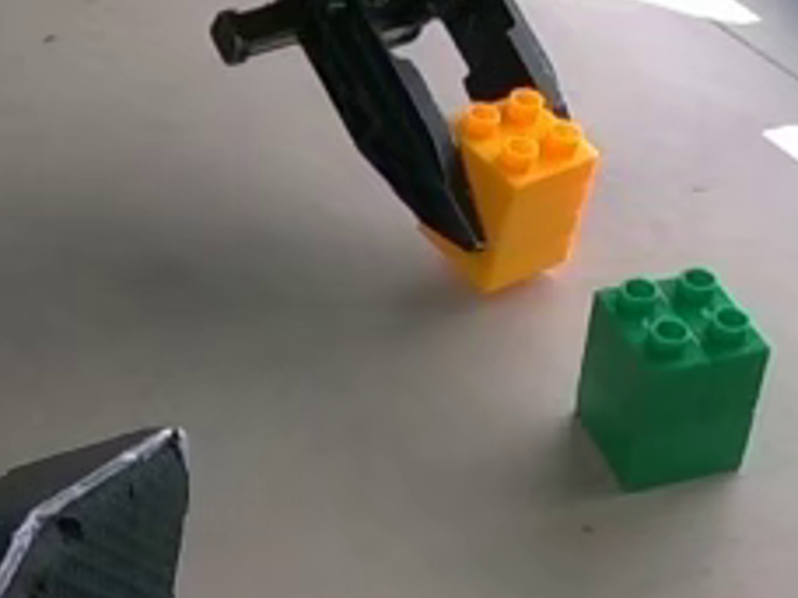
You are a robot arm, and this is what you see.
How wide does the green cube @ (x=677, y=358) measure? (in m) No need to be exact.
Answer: 0.05 m
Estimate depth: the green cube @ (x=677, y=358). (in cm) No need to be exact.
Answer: 31 cm
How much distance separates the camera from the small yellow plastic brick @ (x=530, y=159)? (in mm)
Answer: 353 mm
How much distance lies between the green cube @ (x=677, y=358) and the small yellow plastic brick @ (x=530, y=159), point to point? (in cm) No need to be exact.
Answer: 7 cm
